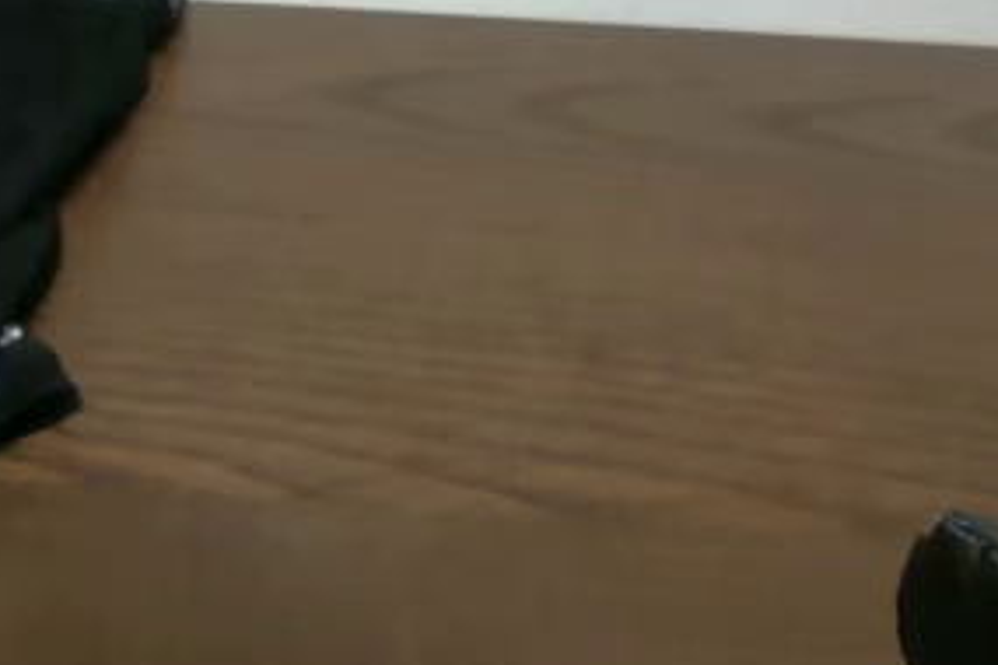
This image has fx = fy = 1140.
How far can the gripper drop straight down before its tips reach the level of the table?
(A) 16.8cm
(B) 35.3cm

A

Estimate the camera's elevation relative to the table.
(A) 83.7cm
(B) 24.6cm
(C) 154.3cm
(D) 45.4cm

B

